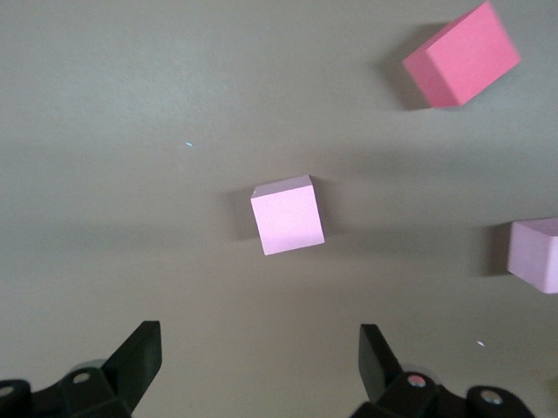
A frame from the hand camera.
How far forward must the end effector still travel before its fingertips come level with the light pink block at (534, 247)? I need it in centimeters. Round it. 20cm
